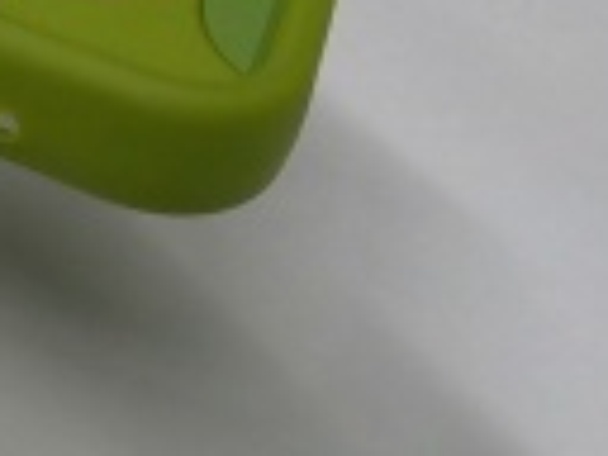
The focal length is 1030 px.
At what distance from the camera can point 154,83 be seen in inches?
3.82

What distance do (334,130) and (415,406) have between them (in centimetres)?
5.9

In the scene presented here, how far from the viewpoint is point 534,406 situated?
17.5 cm

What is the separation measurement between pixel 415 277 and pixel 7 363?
72 mm

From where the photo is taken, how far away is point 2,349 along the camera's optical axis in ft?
0.518

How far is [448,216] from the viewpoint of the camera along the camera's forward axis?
19.7 centimetres

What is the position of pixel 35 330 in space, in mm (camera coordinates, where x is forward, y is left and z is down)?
(161, 43, 16)

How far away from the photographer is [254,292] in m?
0.176

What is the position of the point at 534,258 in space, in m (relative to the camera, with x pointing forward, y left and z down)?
(0.195, -0.039, 0.006)

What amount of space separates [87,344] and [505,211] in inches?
3.25

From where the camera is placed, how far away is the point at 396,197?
0.645 feet

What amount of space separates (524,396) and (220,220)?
58 mm

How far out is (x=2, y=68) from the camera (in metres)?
0.096

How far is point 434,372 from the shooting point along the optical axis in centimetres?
17.4

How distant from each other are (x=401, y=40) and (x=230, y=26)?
0.120 meters

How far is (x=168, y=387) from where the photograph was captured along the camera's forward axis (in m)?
0.161

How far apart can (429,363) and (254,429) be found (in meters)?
0.033

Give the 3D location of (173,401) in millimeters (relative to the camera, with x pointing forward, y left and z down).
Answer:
(159, 20, 27)
